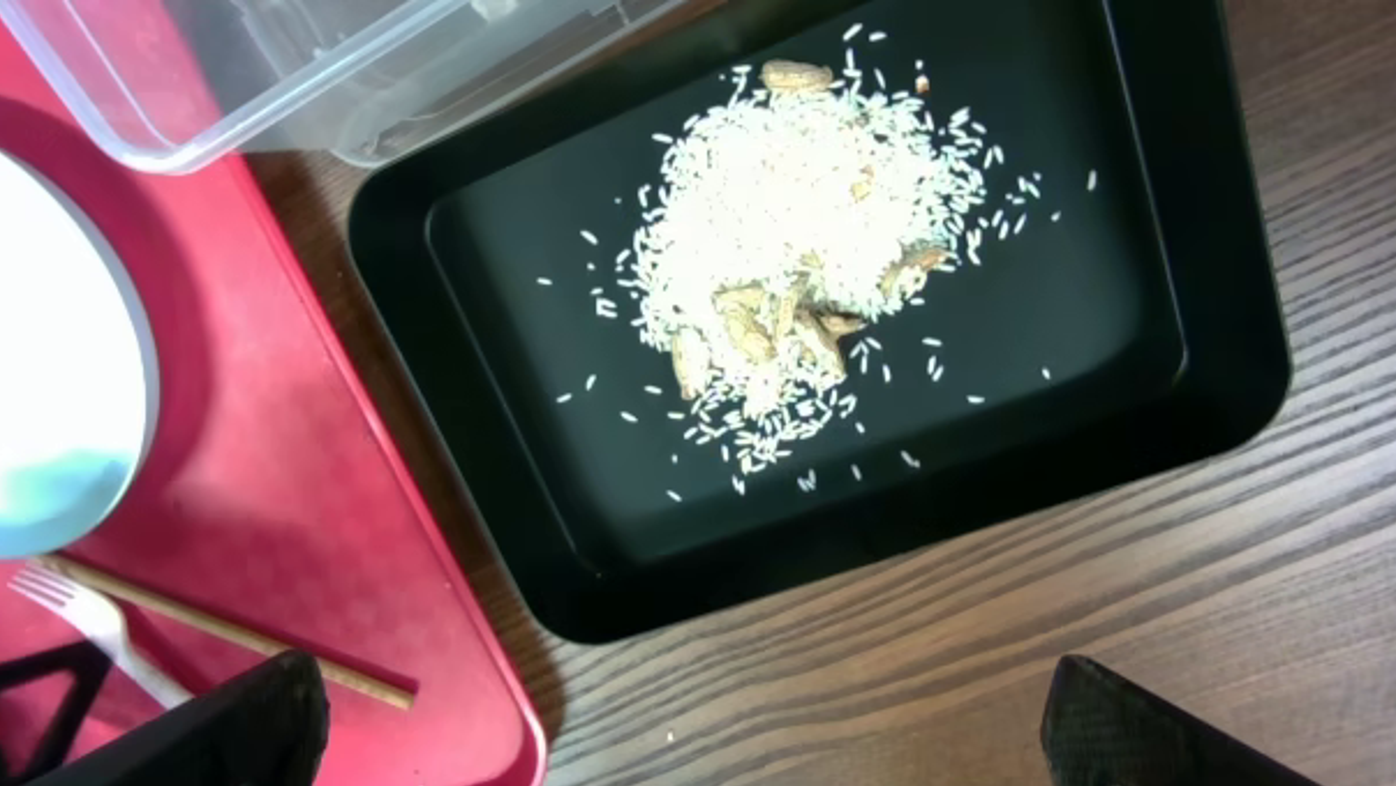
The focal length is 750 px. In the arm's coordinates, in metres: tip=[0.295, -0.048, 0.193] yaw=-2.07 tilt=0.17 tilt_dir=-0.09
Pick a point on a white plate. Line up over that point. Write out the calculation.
White plate: at (52, 334)
Where the gripper would land: (723, 367)
Gap right in the picture: about -0.275 m
Gap up in the picture: about 0.009 m
Picture right, in the arm's axes = (cos(yaw), sin(yaw)) = (cos(-2.07), sin(-2.07)) = (-0.479, -0.878)
Picture up, in the arm's axes = (-sin(yaw), cos(yaw)) = (0.878, -0.479)
Move = gap right * picture right + gap up * picture up = -0.275 * (-0.479, -0.878) + 0.009 * (0.878, -0.479) = (0.140, 0.237) m
New position = tip + move = (0.295, -0.048) + (0.140, 0.237) = (0.435, 0.189) m
Length of the move = sqrt(0.140^2 + 0.237^2) = 0.275 m
Already lined up (within 0.02 m)? 0.275 >= 0.02, so no
